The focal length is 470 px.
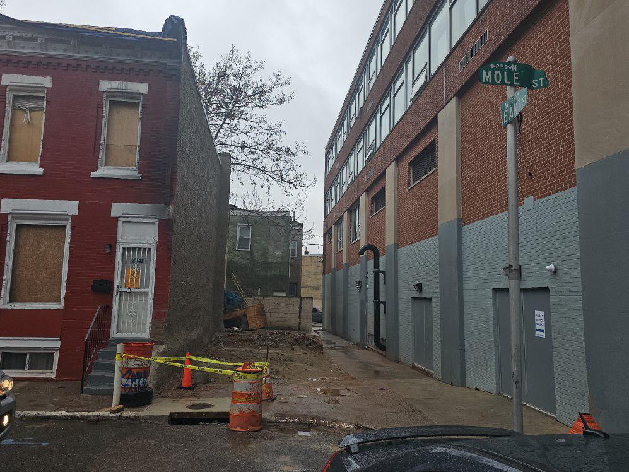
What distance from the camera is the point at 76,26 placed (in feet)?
38.4

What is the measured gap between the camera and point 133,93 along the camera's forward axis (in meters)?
11.6

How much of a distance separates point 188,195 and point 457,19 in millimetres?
8816

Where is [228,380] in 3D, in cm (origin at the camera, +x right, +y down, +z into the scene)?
(-212, 354, 1144)

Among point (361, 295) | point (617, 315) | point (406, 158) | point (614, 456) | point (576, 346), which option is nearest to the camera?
point (614, 456)

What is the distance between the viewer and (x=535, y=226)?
28.0 feet

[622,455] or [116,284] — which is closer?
[622,455]

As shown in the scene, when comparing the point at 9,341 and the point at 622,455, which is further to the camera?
the point at 9,341

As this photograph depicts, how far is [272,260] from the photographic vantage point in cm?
3620

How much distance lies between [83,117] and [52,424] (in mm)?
7280

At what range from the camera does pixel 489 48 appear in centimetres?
1063

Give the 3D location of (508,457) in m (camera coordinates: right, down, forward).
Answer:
(0.78, 0.89, 1.88)

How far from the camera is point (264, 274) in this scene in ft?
118

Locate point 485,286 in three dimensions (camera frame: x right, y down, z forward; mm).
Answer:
(3904, 1147, 10679)

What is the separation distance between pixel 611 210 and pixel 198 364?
10.6 meters

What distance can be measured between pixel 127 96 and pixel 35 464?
8827 mm

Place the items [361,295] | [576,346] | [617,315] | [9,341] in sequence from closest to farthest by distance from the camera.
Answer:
[617,315], [576,346], [9,341], [361,295]

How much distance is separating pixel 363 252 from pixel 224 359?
945cm

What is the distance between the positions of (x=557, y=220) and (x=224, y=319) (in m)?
22.9

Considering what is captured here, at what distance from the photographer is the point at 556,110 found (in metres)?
8.08

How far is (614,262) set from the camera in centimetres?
627

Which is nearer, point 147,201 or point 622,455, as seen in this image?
point 622,455

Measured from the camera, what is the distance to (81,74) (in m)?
11.5
